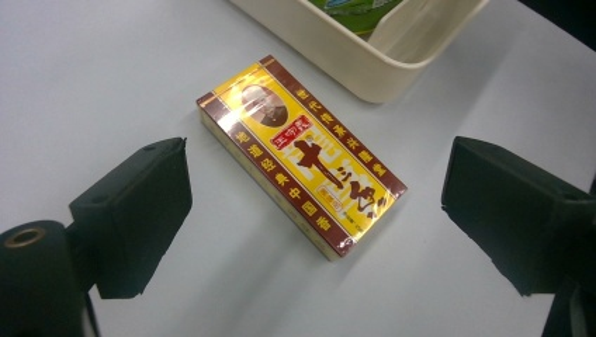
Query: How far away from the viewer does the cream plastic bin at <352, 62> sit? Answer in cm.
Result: 19.3 centimeters
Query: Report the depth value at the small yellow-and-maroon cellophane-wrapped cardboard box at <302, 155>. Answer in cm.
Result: 17.4 centimeters
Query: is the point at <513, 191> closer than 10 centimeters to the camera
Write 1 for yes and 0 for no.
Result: 1
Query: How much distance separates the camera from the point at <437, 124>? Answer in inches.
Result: 9.1 inches
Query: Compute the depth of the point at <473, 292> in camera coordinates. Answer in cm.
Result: 18.5 centimeters
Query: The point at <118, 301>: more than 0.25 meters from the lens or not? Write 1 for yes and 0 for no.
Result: 0
